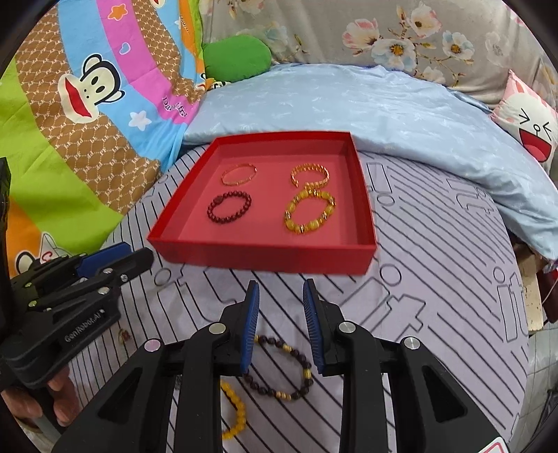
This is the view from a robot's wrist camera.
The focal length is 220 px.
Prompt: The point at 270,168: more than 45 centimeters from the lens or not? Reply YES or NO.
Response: NO

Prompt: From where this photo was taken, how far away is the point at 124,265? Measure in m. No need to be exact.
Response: 0.12 meters

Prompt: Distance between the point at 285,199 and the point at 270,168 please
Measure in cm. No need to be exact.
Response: 9 centimeters

